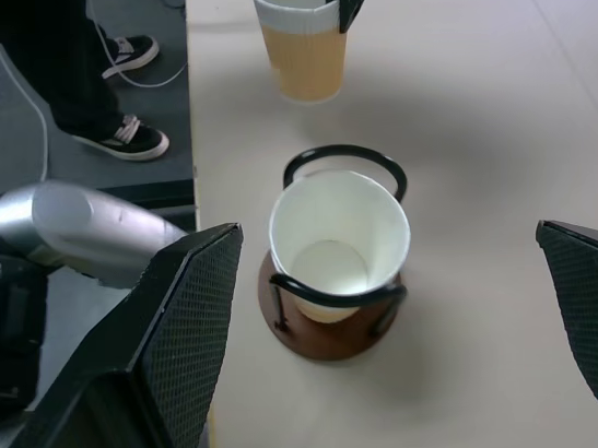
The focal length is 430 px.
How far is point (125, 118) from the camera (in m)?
1.196
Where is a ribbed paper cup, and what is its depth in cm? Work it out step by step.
Pixel: (304, 43)
Edges: (265, 43), (338, 23)
Size in the image = sqrt((338 - 265)^2 + (43 - 23)^2) = 76 px
True size: about 5.6 cm
Distance = focal length * true size / size in the image = 430 * 5.6 / 76 = 31.7 cm
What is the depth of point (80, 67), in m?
1.039
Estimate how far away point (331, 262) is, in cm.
32.5
